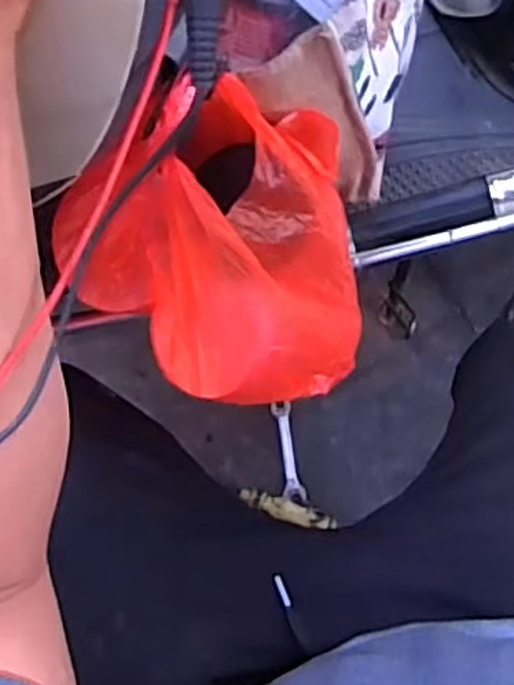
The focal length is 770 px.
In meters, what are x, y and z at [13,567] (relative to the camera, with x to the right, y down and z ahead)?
(-0.096, 0.089, 0.309)

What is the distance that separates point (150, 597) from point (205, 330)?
0.26 m

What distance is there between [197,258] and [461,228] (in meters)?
0.44

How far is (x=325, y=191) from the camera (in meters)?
0.51

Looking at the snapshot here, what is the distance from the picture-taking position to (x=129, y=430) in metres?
0.68

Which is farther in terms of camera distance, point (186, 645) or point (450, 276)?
point (450, 276)

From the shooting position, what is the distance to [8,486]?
28.3cm

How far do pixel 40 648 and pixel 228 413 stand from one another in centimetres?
71.2

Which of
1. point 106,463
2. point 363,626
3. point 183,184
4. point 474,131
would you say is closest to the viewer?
point 183,184

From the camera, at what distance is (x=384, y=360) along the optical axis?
1.03m

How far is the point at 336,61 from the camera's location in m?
0.46

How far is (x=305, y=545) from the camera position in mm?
631

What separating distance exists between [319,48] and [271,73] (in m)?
0.03

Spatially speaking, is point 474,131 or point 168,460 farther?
point 474,131

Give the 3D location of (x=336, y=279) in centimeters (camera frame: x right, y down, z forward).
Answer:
(5.8, -4.7, 57.0)

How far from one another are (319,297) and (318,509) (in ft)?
1.64

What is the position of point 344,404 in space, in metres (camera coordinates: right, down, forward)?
(0.116, 0.082, 1.028)

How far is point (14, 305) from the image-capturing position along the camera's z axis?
0.25m

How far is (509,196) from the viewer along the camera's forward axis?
767 mm

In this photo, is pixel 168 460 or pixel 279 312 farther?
pixel 168 460

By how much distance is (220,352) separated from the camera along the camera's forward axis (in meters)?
0.48

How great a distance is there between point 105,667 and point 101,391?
225 millimetres

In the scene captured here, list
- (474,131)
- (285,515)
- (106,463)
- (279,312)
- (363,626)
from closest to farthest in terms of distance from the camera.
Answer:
(279,312)
(363,626)
(106,463)
(474,131)
(285,515)
